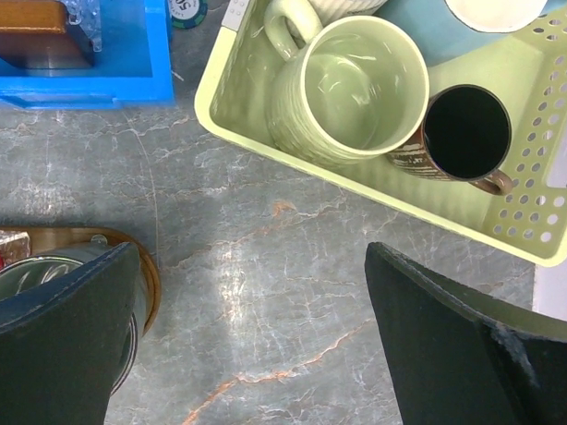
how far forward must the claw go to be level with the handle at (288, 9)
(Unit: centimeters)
around 18.3cm
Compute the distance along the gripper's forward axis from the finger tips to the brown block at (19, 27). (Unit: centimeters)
around 14.5cm
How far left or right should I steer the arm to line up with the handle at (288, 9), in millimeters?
right: 23mm
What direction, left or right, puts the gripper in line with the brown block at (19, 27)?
left
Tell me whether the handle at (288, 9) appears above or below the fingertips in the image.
above
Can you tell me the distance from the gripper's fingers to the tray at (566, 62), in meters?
around 0.366m
